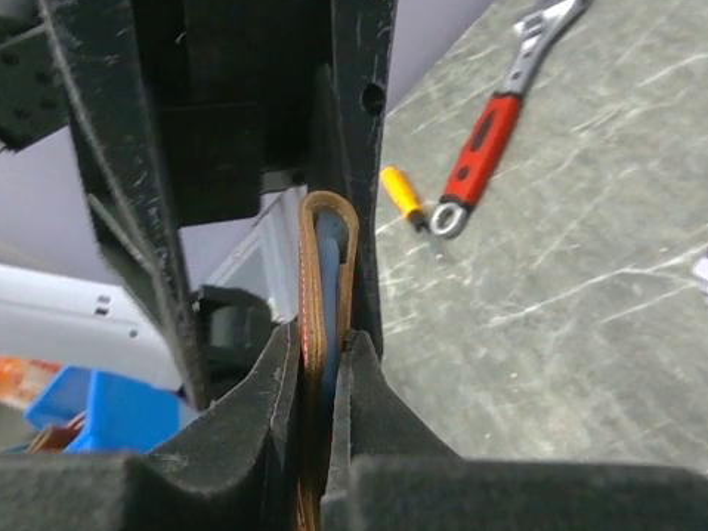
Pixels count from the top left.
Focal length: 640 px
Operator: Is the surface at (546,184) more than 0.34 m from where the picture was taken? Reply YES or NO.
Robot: YES.
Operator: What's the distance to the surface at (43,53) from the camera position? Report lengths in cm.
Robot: Around 25.2 cm.
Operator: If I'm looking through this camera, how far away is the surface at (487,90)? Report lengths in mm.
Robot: Around 587 mm.
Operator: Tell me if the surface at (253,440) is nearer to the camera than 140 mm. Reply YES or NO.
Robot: YES.
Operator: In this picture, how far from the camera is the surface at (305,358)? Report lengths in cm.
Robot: Around 12.1 cm.
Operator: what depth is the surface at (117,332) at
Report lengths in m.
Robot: Around 0.448 m.
